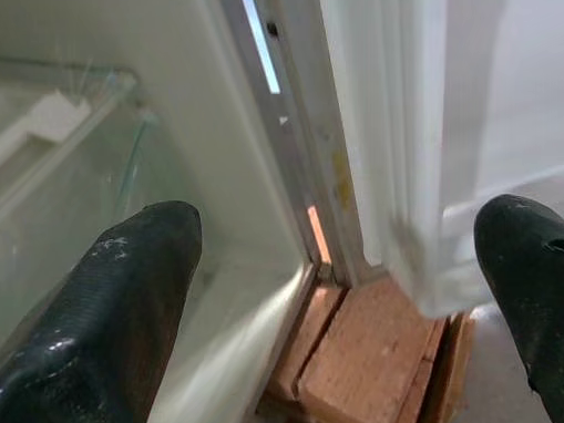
How far does the camera sit from the point at x=329, y=64, in inches? Round it. Spell it out.
Answer: Ten inches
Depth to the point at x=306, y=249, please. (Unit: inches) Round it. Spell it out.
Answer: Seventeen inches
Which is nearer to us in this shot, the point at x=216, y=169 or the point at x=193, y=106?
Answer: The point at x=193, y=106
I need to know which of the point at x=197, y=135 and the point at x=531, y=19 is farther from the camera.
Answer: The point at x=197, y=135
camera to the point at x=264, y=178 distance pls
(Unit: inches) Round it. Spell it out.
Answer: Fourteen inches
Now find how far the point at x=306, y=249 is from the point at x=197, y=135. (Unit: inches) Round it. Spell it out.
Answer: Six inches
Give me the direct distance from the point at x=193, y=106 to the point at x=531, y=19. (Unit: inches) Round it. Spell it out.
Answer: Nine inches
